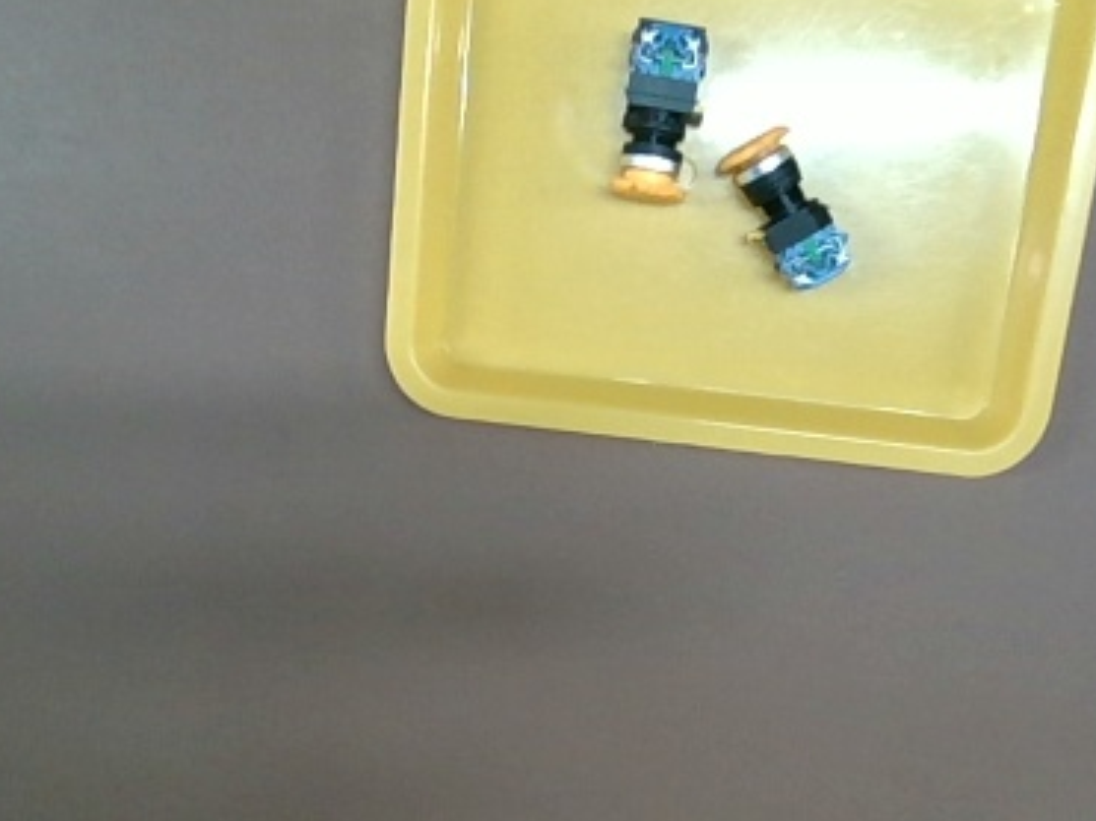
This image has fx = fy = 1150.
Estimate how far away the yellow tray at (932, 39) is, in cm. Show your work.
Real size ≈ 33.1 cm
Edge pixels: (400, 125), (1087, 201)
Apparent size = √((1087 − 400)² + (201 − 125)²) = 691 px
Distance from the camera = focal length × real size / apparent size = 1150 × 33.1 / 691 = 55.1 cm
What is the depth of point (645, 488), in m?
0.608
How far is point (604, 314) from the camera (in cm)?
58.8
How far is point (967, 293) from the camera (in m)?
0.578
